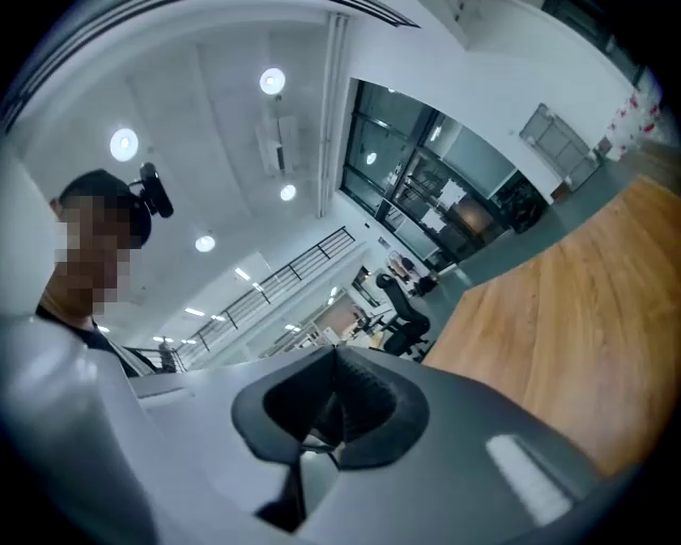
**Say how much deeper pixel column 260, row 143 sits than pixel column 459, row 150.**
3.0 ft

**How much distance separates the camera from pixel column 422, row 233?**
12.5 ft

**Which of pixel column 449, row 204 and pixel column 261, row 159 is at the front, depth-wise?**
pixel column 449, row 204

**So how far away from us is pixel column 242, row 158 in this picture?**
10.9 ft

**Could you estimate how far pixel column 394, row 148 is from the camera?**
9.9 ft

